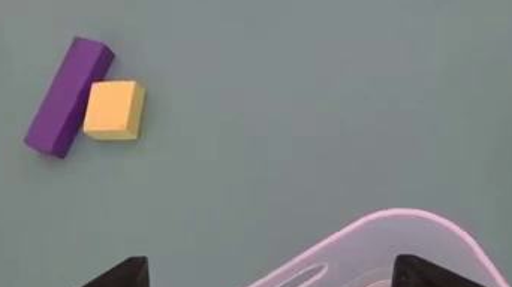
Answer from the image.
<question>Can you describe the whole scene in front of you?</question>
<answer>I see a plain grey-green surface with a purple bar and a yellow-orange cube close together at the upper left. Part of a translucent container with a pink rim is at the lower right. The dark tips of my gripper show at the bottom edge, apart from each other.</answer>
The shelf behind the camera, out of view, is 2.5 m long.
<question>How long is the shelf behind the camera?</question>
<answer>2.5 m</answer>
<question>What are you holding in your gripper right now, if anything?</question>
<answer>Nothing.</answer>
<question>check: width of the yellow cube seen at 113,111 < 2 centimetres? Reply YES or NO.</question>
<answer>NO</answer>
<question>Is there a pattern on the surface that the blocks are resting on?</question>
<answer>No, the surface is a plain, even grey-green with no obvious pattern.</answer>
